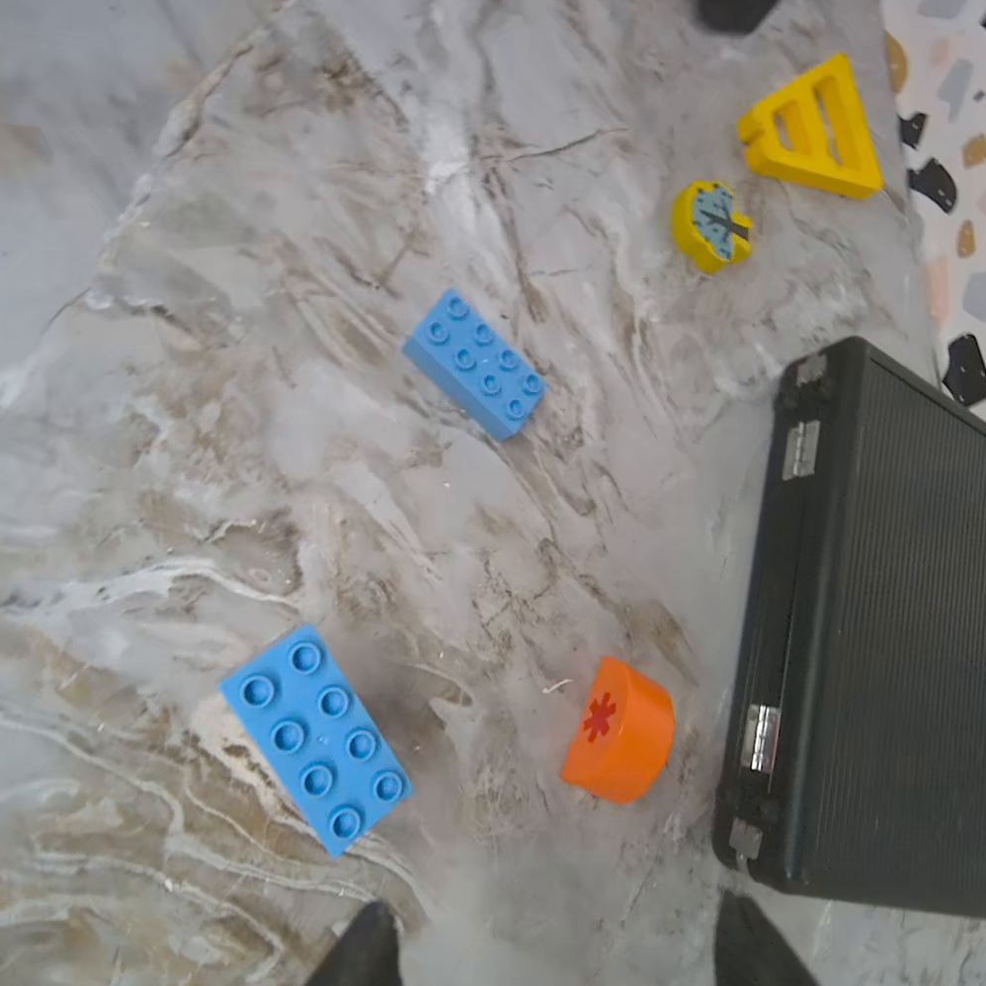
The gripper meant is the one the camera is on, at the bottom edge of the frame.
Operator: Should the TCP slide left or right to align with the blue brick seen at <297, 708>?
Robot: left
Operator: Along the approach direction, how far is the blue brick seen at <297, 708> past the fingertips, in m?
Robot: 0.104m
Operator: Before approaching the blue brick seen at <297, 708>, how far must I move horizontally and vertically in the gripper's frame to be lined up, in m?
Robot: 0.085m to the left; 0.046m down
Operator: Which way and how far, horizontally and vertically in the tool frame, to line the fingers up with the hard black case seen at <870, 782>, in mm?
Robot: 166mm to the right; 180mm down
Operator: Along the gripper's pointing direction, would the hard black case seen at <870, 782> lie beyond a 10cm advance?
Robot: yes
